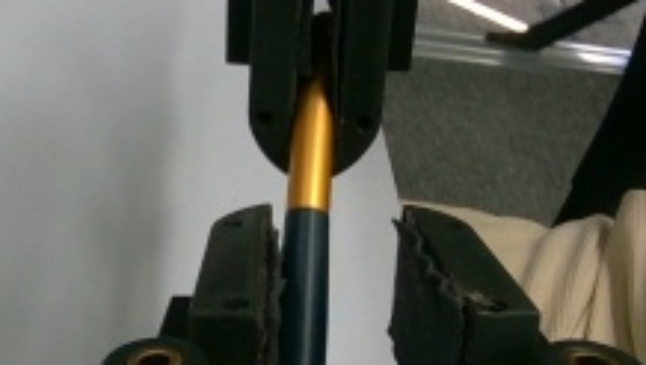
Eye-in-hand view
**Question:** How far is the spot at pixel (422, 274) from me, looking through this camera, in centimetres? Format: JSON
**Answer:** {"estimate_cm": 9.2}

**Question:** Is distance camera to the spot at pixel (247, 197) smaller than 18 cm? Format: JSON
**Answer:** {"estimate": false}

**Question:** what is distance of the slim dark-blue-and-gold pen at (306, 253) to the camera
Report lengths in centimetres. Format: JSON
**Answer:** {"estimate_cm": 9.2}

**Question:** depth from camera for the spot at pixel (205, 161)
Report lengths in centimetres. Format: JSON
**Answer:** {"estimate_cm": 27.2}

